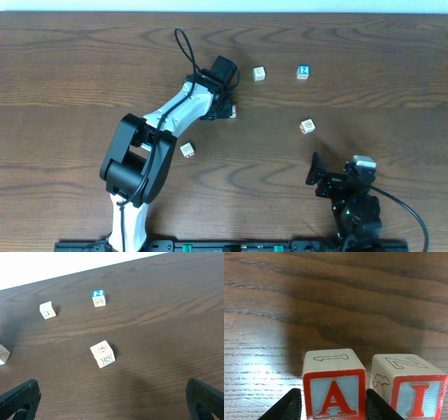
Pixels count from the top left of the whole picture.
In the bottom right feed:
1. Tell me how to nudge the arm so it's aiming right at the block @ column 334, row 394. Report lengths in mm. Format: JSON Use signs: + is left and down.
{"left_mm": -2, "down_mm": -12}
